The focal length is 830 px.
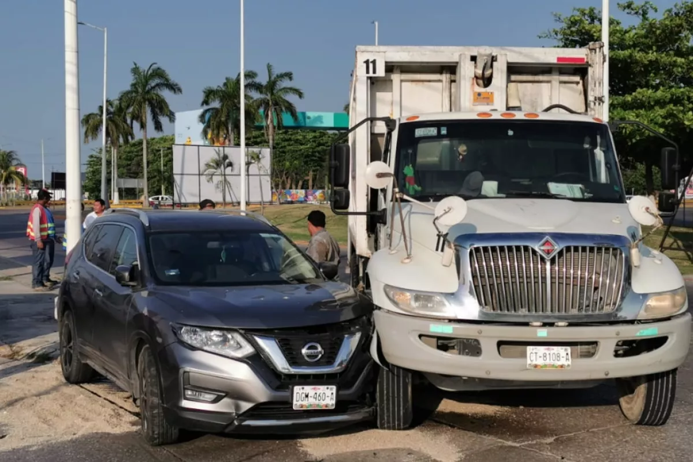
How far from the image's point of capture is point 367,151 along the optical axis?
947 cm

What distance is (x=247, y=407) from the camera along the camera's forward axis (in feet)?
18.0

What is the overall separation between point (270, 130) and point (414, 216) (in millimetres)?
62273

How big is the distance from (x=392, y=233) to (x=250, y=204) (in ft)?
184

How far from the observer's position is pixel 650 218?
6.12 m

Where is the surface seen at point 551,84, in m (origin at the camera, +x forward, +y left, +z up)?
(9.76, -2.40, 1.71)

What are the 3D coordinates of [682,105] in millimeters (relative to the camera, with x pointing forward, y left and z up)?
(24188, -9765, 3630)

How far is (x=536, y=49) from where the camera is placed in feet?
31.6

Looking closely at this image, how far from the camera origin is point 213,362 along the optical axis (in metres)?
5.49

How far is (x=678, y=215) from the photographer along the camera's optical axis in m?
53.8

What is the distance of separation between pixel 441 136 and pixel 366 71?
216 centimetres

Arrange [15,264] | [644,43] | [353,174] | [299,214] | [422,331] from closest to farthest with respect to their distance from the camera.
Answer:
1. [422,331]
2. [353,174]
3. [15,264]
4. [644,43]
5. [299,214]

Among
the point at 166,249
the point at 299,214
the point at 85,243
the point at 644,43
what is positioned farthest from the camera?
the point at 299,214

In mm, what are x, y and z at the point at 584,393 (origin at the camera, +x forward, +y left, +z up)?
(7695, -2195, -1501)

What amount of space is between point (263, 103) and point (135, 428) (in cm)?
6346

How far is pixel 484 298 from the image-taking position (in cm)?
569

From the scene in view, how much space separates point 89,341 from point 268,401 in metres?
2.55

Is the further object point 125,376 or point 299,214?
point 299,214

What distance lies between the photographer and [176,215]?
7.45m

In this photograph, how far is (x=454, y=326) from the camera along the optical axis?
560cm

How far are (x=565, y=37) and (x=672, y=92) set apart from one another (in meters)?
4.90

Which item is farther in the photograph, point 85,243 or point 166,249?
point 85,243

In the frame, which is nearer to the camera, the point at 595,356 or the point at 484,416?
the point at 595,356
